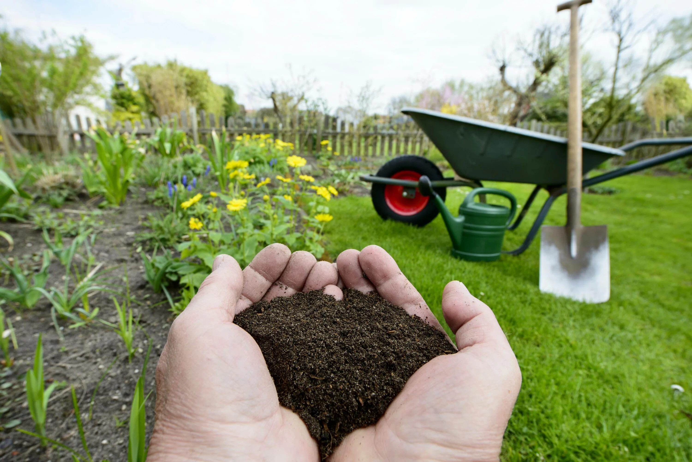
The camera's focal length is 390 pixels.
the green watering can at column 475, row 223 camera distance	153.4 centimetres
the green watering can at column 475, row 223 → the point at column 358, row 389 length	85.8 centimetres
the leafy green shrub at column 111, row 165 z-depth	302.0 centimetres
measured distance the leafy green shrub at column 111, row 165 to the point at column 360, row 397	290.7 centimetres
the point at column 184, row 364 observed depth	90.6 centimetres
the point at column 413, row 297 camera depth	104.4 centimetres
